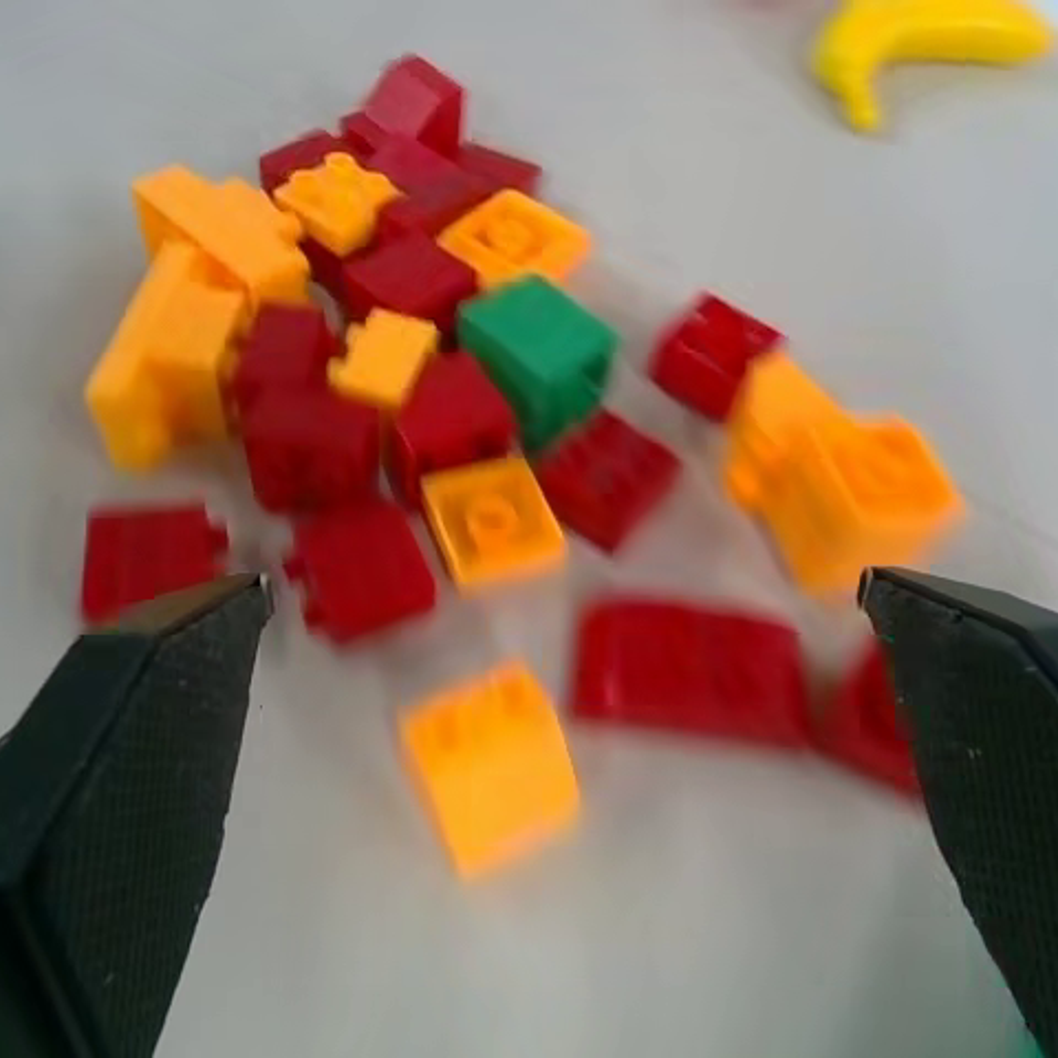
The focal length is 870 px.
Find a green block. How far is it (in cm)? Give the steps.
Pixel: (545, 351)
Endpoints: (505, 286), (586, 415)
Apparent size = √((586 - 505)² + (415 - 286)²) = 152 px
Physical size ≈ 4.2 cm
Distance = focal length × physical size / apparent size = 870 × 4.2 / 152 = 24.0 cm
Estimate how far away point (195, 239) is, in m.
0.239
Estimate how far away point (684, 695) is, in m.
0.193
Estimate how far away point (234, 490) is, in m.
0.229
